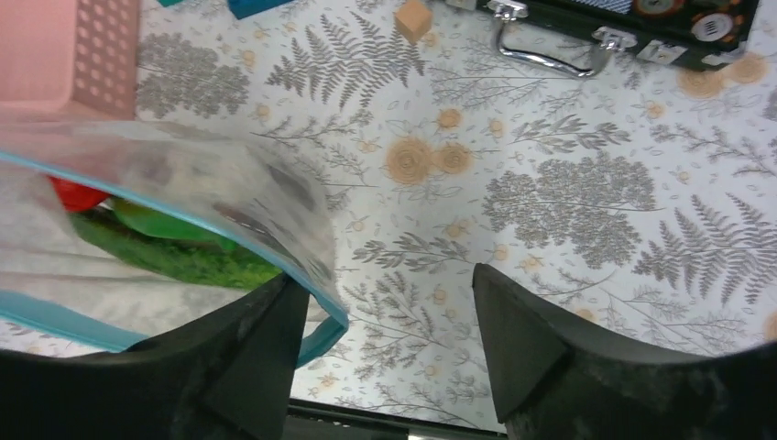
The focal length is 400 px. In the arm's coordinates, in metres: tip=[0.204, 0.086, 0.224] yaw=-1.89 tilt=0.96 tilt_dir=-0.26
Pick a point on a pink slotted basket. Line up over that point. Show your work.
Pink slotted basket: pixel (79, 23)
Spot straight below the gripper: (414, 264)
Gap right in the image ≈ -0.276 m
Gap up in the image ≈ 0.203 m
Image right, in the arm's axes = (cos(yaw), sin(yaw)) = (cos(-1.89), sin(-1.89)) = (-0.314, -0.949)
Image up, in the arm's axes = (-sin(yaw), cos(yaw)) = (0.949, -0.314)
Move = gap right × image right + gap up × image up = -0.276 × (-0.314, -0.949) + 0.203 × (0.949, -0.314) = (0.279, 0.198) m
Target = tip + move = (0.204, 0.086) + (0.279, 0.198) = (0.483, 0.284) m
Length of the move = √(0.279² + 0.198²) = 0.342 m
Lined up before the move (within 0.02 m)? 0.342 ≥ 0.02, so no
